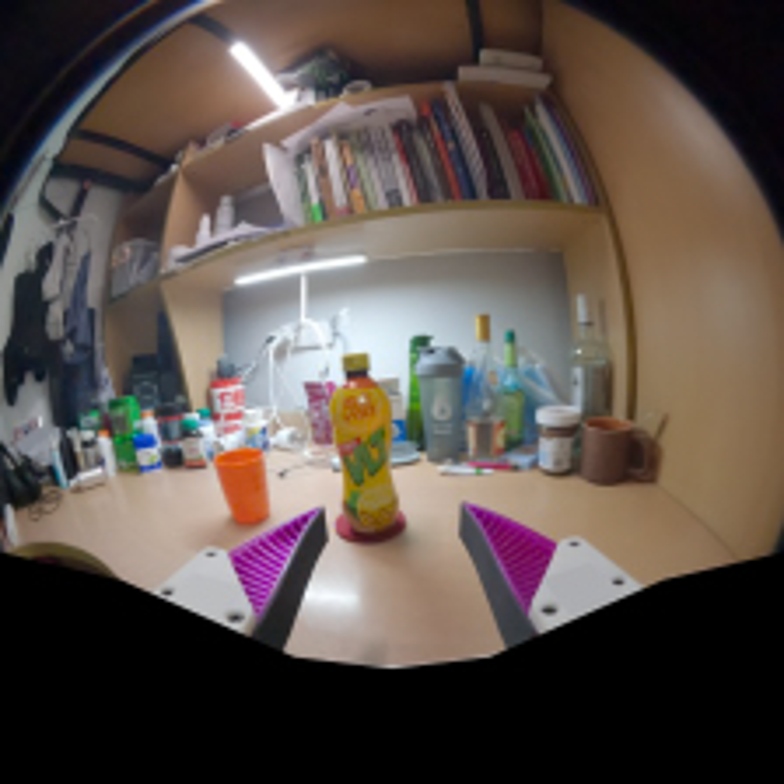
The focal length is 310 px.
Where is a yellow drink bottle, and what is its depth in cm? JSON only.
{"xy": [362, 411], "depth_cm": 29.8}
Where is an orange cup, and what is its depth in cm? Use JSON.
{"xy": [239, 470], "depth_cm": 34.8}
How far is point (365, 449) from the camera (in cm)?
30.7
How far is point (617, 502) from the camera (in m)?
0.32
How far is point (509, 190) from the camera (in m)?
0.43
